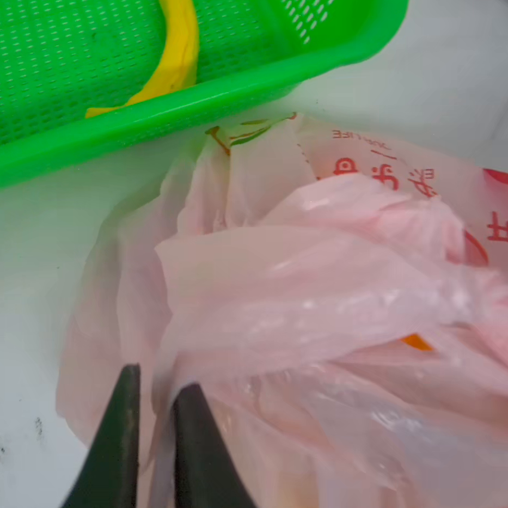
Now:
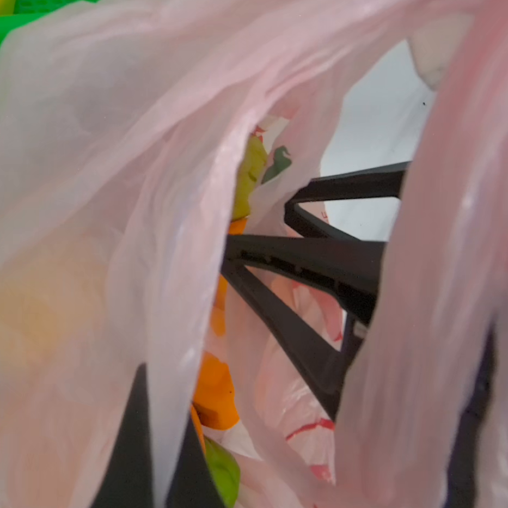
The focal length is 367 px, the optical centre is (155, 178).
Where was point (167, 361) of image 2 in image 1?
moved
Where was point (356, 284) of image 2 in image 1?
moved
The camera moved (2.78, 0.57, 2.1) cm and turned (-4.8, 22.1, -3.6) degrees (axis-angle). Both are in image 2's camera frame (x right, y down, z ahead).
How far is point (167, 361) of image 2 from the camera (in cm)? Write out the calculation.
Match in image 1: it moved, so can't triangulate
Estimated depth ≈ 7.7 cm
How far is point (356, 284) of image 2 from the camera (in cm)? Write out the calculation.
Match in image 1: it moved, so can't triangulate
Estimated depth ≈ 10.3 cm
